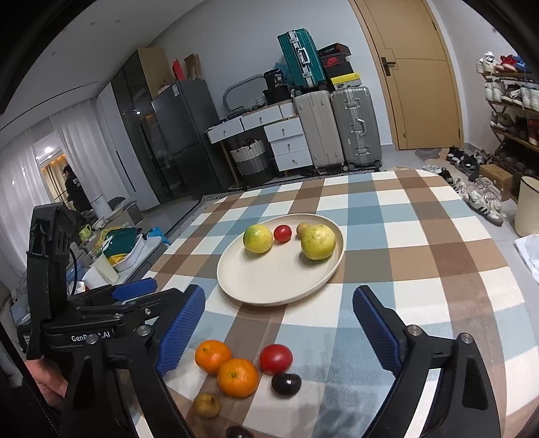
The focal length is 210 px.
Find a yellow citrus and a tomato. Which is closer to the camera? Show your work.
Yellow citrus: pixel (317, 241), depth ≈ 27.0 cm
Tomato: pixel (275, 358), depth ≈ 16.7 cm
Compare the depths: 16.7 < 27.0
Closer to the camera: tomato
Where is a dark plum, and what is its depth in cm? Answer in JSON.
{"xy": [285, 384], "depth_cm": 14.6}
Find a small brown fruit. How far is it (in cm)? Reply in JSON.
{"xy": [208, 405], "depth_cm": 13.6}
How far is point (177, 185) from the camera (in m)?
2.808
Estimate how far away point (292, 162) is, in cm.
198.6
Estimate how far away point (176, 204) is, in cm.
287.7
